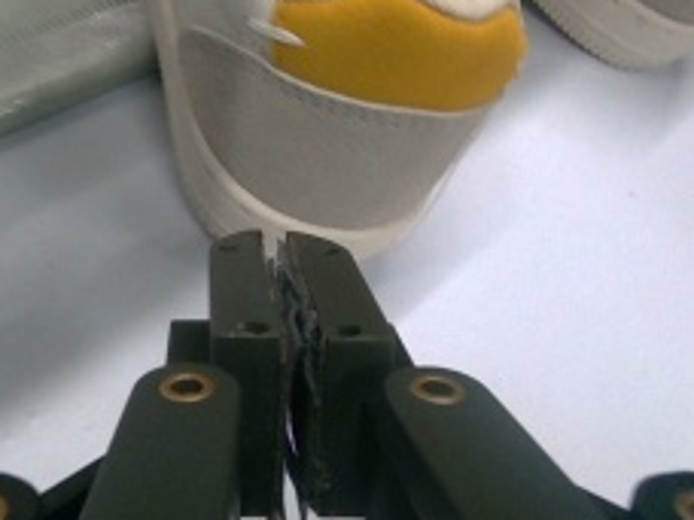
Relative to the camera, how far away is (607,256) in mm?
200

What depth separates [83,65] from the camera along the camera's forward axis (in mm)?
164

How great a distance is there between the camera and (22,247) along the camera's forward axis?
138mm

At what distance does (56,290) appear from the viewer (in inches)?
5.35

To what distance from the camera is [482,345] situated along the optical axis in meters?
0.169

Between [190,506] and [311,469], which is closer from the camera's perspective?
[190,506]

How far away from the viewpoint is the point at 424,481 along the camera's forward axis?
2.51 inches

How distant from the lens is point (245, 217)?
14.3 centimetres

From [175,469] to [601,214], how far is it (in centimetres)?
17.6

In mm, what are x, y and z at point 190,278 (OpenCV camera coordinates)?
(-36, 4, 149)

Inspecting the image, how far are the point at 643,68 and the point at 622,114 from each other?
1.05 inches

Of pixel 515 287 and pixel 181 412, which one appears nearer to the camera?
pixel 181 412

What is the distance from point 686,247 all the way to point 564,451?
3.34 inches

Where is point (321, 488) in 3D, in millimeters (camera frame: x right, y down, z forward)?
(-3, 29, 82)

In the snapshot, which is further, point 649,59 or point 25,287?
point 649,59

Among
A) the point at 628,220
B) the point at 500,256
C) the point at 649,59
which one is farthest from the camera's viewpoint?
the point at 649,59

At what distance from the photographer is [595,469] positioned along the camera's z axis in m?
0.163

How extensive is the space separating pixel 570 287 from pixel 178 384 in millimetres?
139

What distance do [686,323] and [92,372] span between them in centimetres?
15.9

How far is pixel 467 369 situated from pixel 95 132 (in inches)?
4.26

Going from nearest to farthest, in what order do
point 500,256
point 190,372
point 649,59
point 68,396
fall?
1. point 190,372
2. point 68,396
3. point 500,256
4. point 649,59

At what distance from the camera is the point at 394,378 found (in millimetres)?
78

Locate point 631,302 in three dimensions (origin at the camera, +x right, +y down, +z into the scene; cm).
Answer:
(7.6, 1.2, 19.4)
